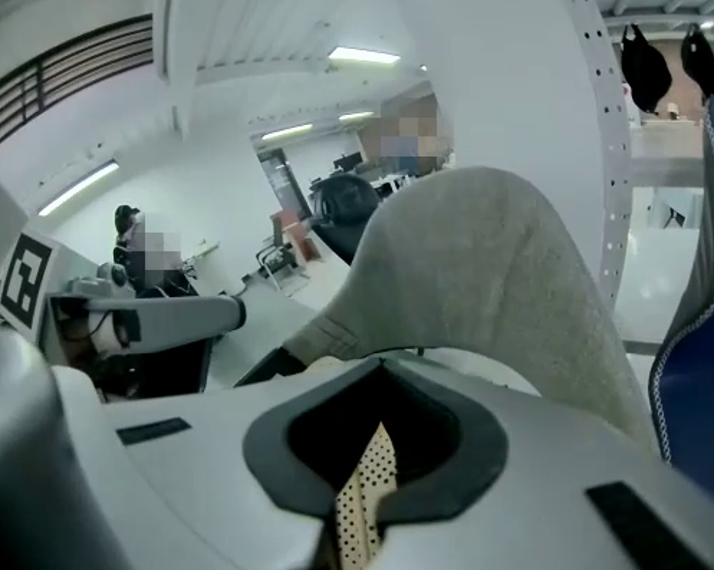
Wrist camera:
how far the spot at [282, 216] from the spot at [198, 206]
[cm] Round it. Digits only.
129
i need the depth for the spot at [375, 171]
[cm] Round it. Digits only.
393
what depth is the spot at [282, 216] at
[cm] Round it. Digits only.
343
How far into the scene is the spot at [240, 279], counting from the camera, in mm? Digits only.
3058
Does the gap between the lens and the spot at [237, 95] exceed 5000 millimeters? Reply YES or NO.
NO
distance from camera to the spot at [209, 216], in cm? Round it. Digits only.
289
